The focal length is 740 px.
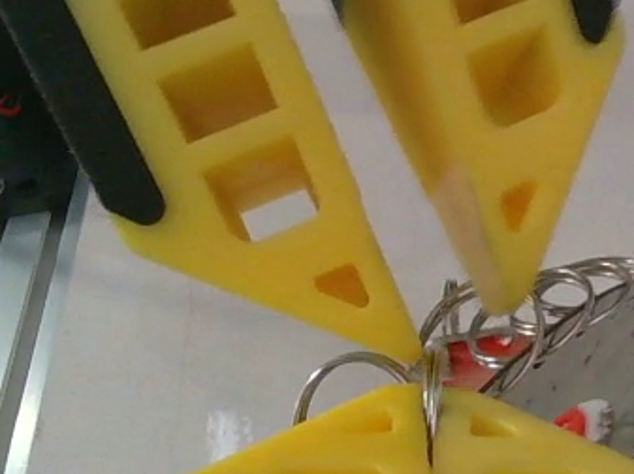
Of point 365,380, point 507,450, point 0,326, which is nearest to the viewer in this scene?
point 507,450

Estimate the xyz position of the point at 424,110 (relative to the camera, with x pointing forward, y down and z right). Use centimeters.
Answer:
(9.1, -1.6, 1.3)

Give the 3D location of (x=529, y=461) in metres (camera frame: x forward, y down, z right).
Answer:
(0.072, 0.022, 0.021)

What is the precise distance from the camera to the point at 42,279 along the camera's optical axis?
0.34 meters

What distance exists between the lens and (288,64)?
0.263 feet

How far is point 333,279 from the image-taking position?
8.9cm

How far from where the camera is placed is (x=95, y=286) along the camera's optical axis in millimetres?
327

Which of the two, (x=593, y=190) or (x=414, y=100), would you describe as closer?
(x=414, y=100)

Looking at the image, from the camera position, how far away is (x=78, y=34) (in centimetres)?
7.8

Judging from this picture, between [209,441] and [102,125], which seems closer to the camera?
[102,125]

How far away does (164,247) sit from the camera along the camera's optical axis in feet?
0.28

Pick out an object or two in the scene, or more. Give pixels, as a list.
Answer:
- keyring (633, 358)

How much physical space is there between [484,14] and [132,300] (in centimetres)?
25.2

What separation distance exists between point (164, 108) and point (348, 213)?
0.076ft

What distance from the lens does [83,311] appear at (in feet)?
1.05

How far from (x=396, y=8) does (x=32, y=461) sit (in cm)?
25.4

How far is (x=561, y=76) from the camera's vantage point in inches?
3.33

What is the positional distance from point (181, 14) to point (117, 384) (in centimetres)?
23.2
